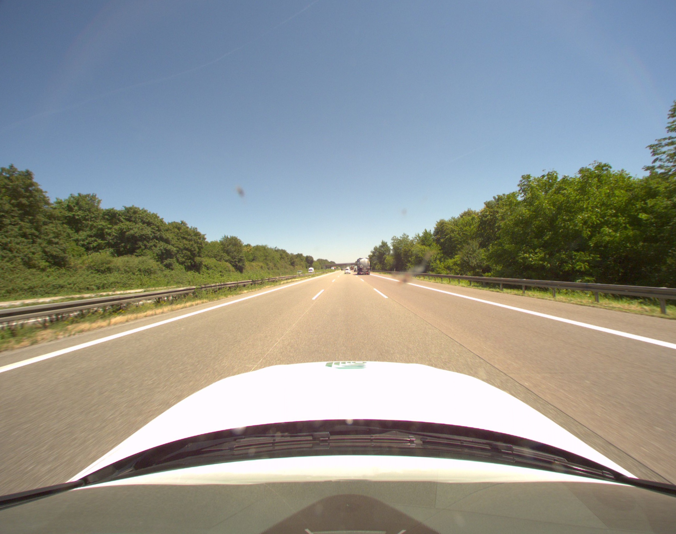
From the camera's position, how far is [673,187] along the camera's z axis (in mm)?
13194

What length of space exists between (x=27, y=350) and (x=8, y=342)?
1.22 m

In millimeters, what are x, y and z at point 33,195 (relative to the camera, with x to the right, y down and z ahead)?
(-34991, -7843, 28627)

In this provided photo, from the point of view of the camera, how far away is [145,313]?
30.5ft

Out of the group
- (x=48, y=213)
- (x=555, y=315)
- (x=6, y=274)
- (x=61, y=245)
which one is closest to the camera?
(x=555, y=315)

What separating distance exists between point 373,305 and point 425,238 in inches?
2166

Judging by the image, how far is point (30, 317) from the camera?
21.0 feet

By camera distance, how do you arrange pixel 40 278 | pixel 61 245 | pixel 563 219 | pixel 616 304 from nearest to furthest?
pixel 616 304 < pixel 563 219 < pixel 40 278 < pixel 61 245

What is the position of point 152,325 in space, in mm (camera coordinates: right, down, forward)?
(-5473, 1698, 7272)

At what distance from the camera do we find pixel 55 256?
28.7m

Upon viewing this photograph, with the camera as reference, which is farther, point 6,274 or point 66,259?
point 66,259

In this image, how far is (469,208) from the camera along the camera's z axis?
60.3 meters

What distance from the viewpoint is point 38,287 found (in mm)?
24435

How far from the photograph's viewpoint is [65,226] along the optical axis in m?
35.9

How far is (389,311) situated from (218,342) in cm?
530

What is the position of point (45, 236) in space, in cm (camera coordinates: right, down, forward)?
(-3480, -335, 2962)

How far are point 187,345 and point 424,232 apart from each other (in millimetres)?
62002

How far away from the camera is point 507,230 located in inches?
687

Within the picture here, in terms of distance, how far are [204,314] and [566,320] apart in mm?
11052

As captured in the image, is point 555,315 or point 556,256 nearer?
point 555,315

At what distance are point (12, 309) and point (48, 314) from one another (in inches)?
30.4

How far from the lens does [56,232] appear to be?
2979cm
